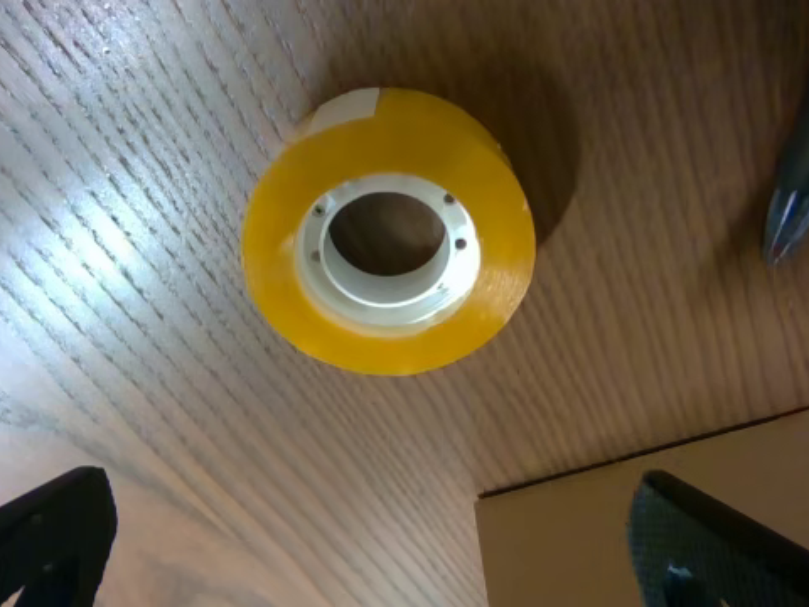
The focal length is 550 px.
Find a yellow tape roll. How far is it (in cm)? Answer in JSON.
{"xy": [390, 140], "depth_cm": 9.0}
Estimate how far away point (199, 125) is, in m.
0.107
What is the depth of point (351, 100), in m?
0.099
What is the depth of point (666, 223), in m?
0.117
